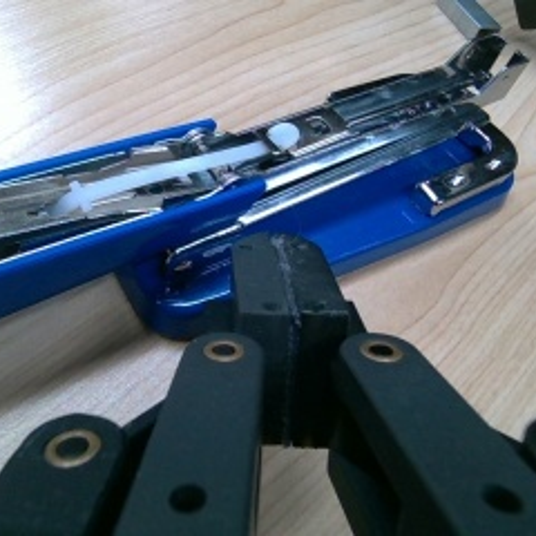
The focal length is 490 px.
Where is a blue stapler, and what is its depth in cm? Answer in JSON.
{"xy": [362, 173], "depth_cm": 12.9}
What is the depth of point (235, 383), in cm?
6.5
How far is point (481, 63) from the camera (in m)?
0.145
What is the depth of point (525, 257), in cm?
15.2
